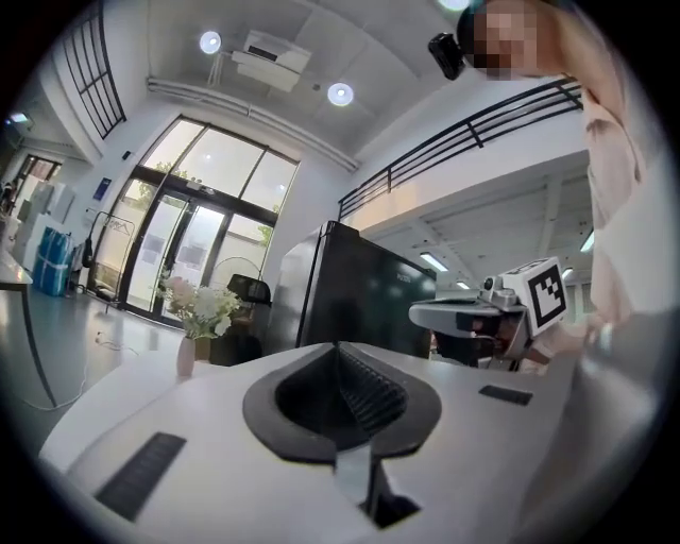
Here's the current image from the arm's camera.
1. Is distance camera to the fridge at (351, 303) smaller than 10 cm?
no
2. Is distance camera to point (272, 288) smaller than 200 cm?
no
3. Is distance camera to point (257, 125) smaller than 160 cm?
no
4. Is distance camera to point (337, 244) smaller than 50 cm?
yes
5. Is distance camera to point (461, 165) smaller than 300 cm?
yes
6. Is distance camera to point (454, 171) smaller than 300 cm?
yes
7. Length of the straight line joining point (461, 165) and the fridge at (351, 303) (centimetres)? Tell me briefly.
Roughly 221 cm in a straight line.
8. Estimate the camera's range to point (370, 207). I need it in centimetres. Tell me briefly.
Maybe 272 cm.
